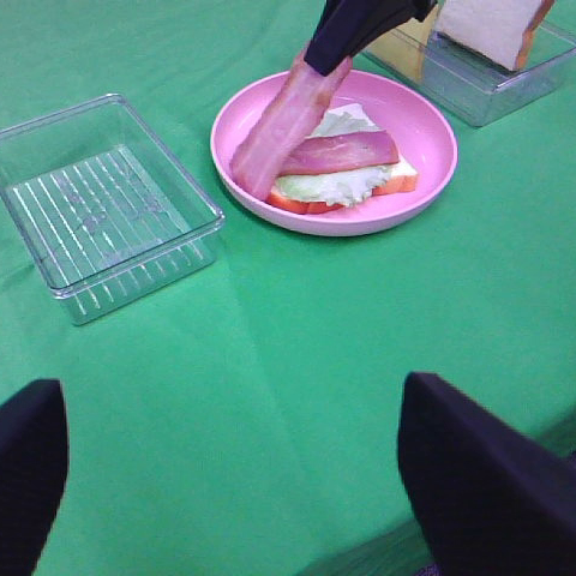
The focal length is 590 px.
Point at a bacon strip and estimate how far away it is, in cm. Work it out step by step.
Pixel: (298, 108)
Edges: (244, 188), (318, 74)
Size in the image = √((318 − 244)² + (188 − 74)²) = 136 px
Physical size ≈ 11.2 cm
Depth = focal length × physical size ÷ size in the image = 590 × 11.2 ÷ 136 = 48.6 cm
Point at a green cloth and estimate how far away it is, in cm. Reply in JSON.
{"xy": [234, 399], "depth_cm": 39.2}
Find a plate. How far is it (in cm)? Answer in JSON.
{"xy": [420, 131], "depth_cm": 54.4}
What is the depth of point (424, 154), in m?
0.531
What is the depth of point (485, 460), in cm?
8.6
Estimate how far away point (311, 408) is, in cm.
38.7
